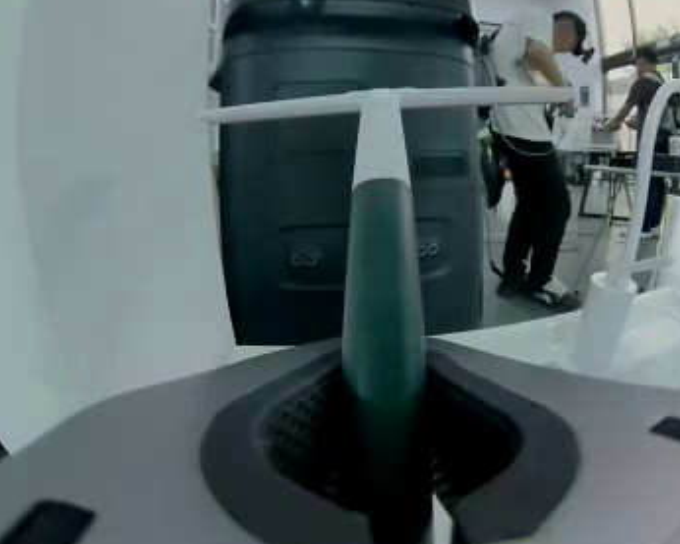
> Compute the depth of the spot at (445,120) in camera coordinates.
The depth of the spot at (445,120) is 18.6 in.
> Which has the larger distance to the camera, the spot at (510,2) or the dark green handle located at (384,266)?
Given the spot at (510,2) and the dark green handle located at (384,266), the farther one from the lens is the spot at (510,2).
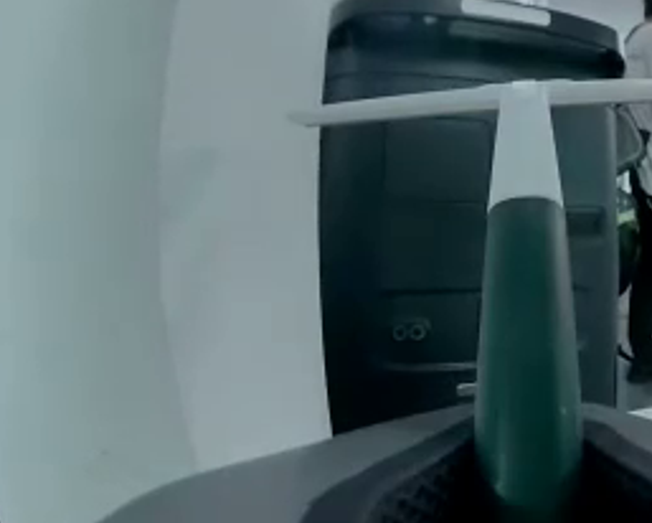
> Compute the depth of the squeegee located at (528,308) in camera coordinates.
The depth of the squeegee located at (528,308) is 3.3 in.
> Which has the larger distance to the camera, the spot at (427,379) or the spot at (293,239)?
Given the spot at (427,379) and the spot at (293,239), the farther one from the lens is the spot at (427,379).
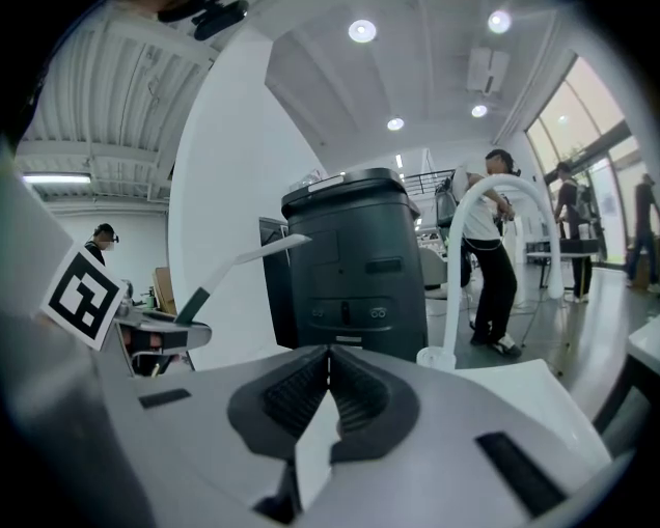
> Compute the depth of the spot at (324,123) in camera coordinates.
The depth of the spot at (324,123) is 154.4 in.
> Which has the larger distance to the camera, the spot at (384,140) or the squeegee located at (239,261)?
Given the spot at (384,140) and the squeegee located at (239,261), the farther one from the lens is the spot at (384,140).
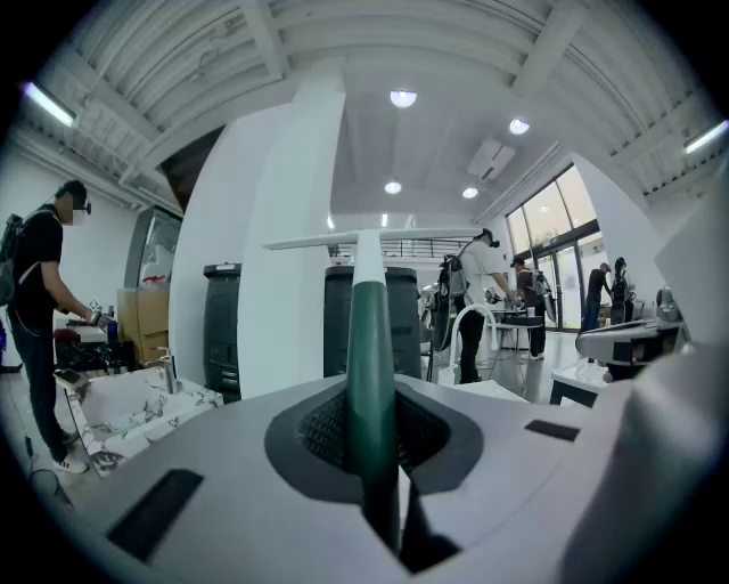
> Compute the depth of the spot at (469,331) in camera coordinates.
The depth of the spot at (469,331) is 54.6 in.
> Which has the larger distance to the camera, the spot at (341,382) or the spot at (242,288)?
Given the spot at (341,382) and the spot at (242,288), the farther one from the lens is the spot at (242,288).
